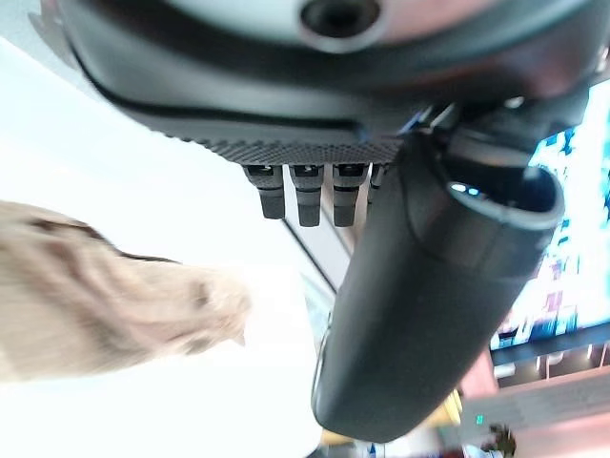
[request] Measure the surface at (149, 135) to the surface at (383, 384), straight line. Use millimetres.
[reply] Approximately 308 millimetres.
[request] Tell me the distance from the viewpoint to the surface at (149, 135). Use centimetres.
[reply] Approximately 28.1 centimetres.
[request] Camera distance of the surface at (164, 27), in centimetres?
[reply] Approximately 4.2 centimetres.
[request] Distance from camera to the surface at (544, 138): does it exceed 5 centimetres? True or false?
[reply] True.
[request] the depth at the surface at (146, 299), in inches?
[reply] Approximately 8.0 inches.
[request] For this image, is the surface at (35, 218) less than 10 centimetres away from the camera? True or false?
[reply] False.
